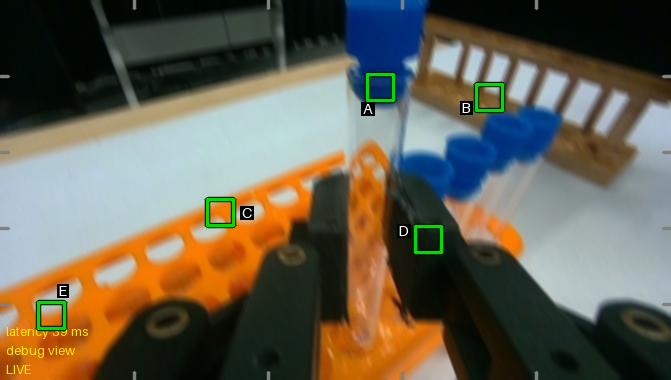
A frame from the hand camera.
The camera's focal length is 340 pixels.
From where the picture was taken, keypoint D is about 71mm away.
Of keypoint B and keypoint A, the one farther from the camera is keypoint B.
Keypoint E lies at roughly 139mm from the camera.
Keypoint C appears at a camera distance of 188mm.
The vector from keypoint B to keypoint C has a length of 336mm.
